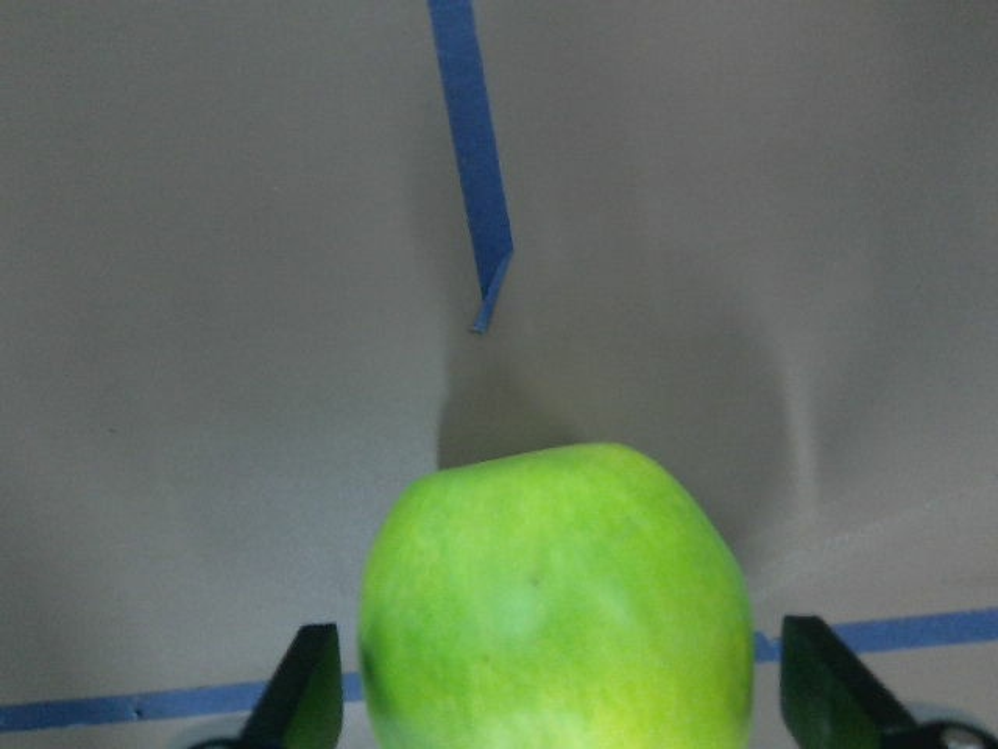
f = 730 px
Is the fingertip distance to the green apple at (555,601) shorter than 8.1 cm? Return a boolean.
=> true
